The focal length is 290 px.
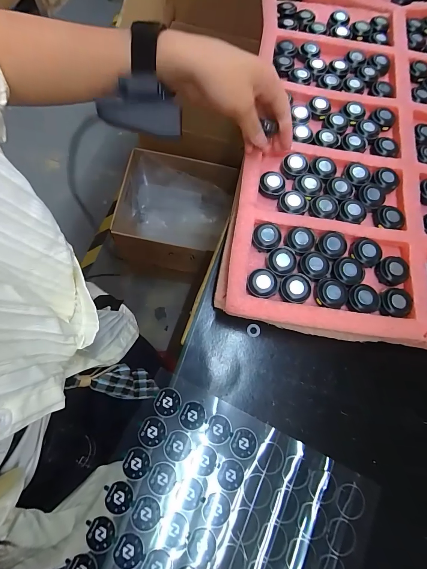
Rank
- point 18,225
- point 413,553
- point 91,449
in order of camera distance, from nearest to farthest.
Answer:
point 18,225 → point 413,553 → point 91,449

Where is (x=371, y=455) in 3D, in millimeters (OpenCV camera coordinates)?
(152, 165, 275)

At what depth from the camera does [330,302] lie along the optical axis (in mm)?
272

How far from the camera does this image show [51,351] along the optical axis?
25.6 centimetres

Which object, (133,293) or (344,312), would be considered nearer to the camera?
(344,312)

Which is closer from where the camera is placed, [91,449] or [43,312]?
[43,312]

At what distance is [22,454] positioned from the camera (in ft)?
0.92

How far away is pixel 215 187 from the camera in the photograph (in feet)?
3.09

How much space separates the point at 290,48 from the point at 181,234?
2.213 ft

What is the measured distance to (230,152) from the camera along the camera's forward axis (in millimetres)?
815

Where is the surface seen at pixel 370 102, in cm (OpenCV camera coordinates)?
(19.6, -22.8, 35.9)

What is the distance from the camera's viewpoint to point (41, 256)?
0.829 feet

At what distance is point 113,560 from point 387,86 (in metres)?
0.59

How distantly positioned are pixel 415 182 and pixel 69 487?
0.54m

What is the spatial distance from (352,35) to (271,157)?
25.2cm

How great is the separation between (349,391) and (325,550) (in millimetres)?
136

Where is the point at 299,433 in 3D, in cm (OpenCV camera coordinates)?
(8.3, 14.4, 27.8)

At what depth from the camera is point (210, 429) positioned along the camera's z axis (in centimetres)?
27.5

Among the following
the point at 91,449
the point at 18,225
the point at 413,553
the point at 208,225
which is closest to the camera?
the point at 18,225

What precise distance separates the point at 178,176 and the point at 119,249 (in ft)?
1.04

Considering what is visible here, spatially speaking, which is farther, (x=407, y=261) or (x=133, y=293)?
(x=133, y=293)

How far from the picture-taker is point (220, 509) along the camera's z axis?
0.25 meters

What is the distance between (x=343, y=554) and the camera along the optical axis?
0.25 m
